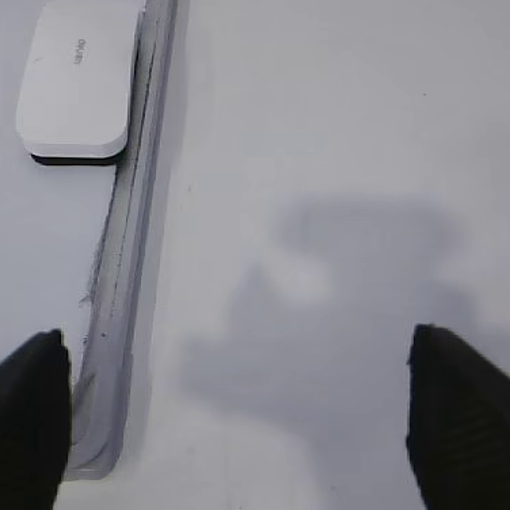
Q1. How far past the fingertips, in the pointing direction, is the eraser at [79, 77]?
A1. About 29.4 centimeters.

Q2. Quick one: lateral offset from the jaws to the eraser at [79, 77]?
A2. Left by 8.7 centimeters.

